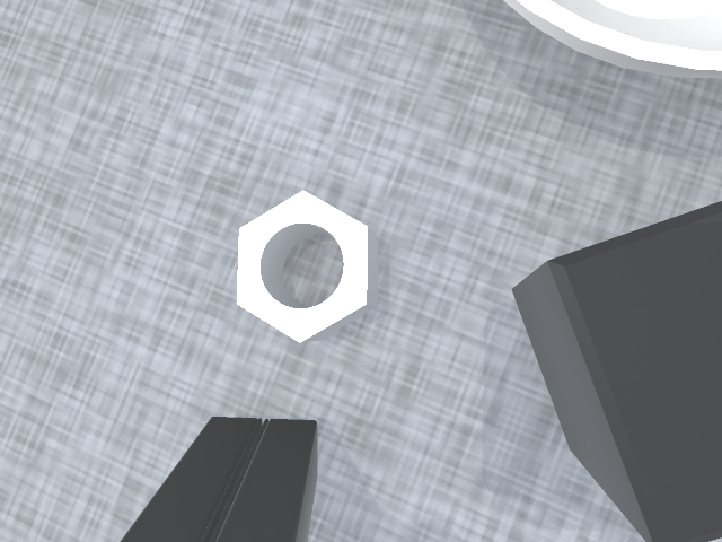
**Question:** What distance is the nut seen at [271, 256] from the camera at? In cm, please.
**Answer:** 11.4 centimeters

**Question:** How far away does the surface at [518, 67] sit from the point where this was shot? In cm, please.
**Answer:** 11.7 centimeters

**Question:** Guess how far the surface at [397, 40] is from the lens. In cm, please.
**Answer:** 12.3 centimeters

